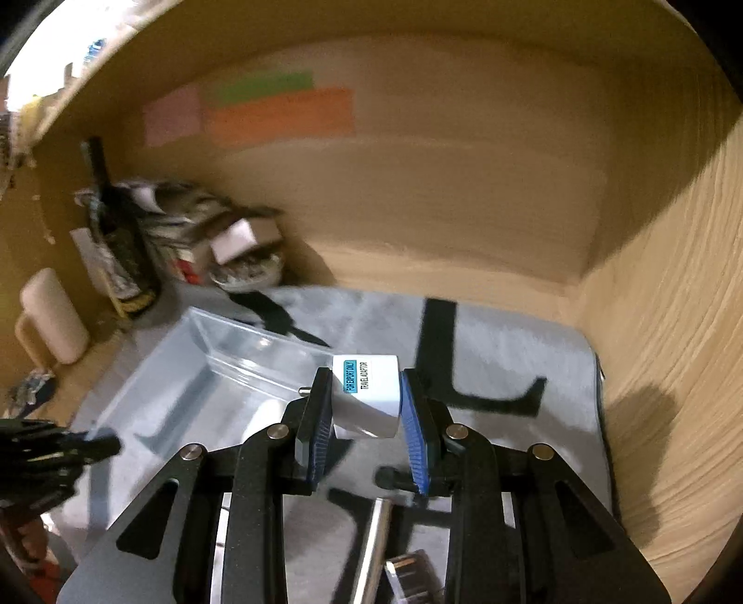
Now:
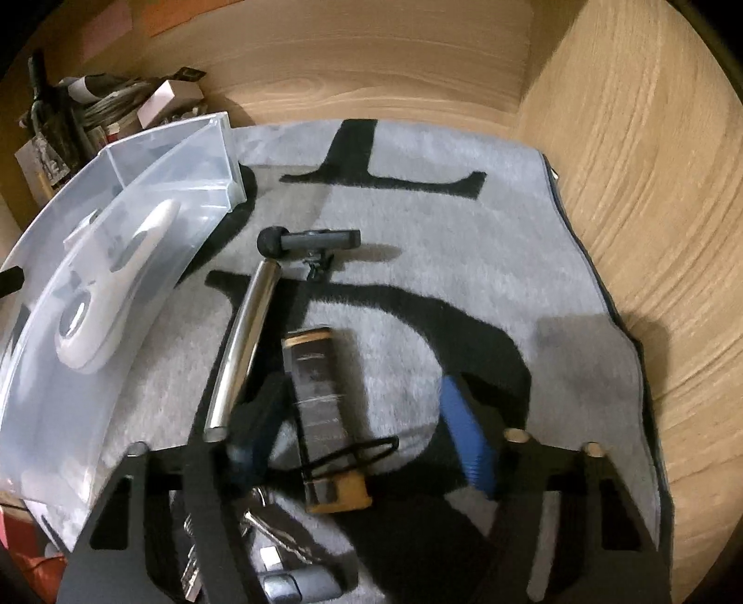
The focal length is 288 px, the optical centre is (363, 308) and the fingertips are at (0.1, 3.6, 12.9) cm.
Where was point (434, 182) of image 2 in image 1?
[506, 399]
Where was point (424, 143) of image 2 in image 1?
[499, 345]
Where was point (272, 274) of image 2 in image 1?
[389, 509]
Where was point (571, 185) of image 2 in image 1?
[613, 394]
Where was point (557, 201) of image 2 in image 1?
[599, 408]
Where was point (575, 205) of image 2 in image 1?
[612, 413]
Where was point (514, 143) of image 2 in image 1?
[573, 338]
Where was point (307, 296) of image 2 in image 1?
[410, 522]
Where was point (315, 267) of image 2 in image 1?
[416, 498]
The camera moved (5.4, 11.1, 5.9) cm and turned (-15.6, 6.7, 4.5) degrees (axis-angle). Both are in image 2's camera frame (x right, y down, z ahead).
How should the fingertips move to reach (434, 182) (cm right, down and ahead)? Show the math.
Match in image 1: (506, 399)
Lens distortion: too large to triangulate
Estimated depth ≈ 21.6 cm
Right of the camera ≈ 5.9 cm
Down from the camera ≈ -10.4 cm
Offset = (right, down, depth) − fingertips = (5.9, -10.4, 21.6) − (0.1, 3.6, 12.9) = (5.8, -14.0, 8.7) cm
Between the fingers? no
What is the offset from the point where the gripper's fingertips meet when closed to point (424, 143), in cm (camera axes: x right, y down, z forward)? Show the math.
Match in image 1: (499, 345)
Lens distortion: too large to triangulate
Estimated depth ≈ 24.7 cm
Right of the camera ≈ 6.1 cm
Down from the camera ≈ -16.3 cm
Offset = (right, down, depth) − fingertips = (6.1, -16.3, 24.7) − (0.1, 3.6, 12.9) = (6.0, -19.9, 11.8) cm
Between the fingers? no
